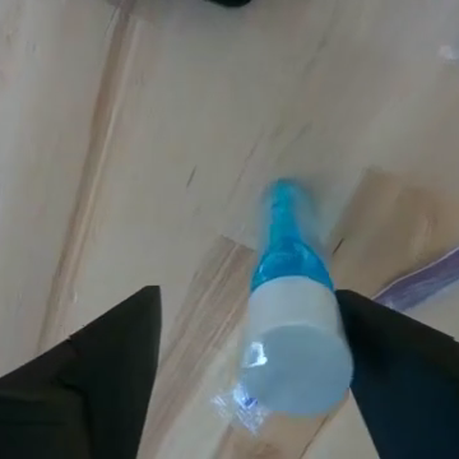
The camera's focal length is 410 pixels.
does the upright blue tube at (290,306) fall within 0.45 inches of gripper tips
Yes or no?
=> no
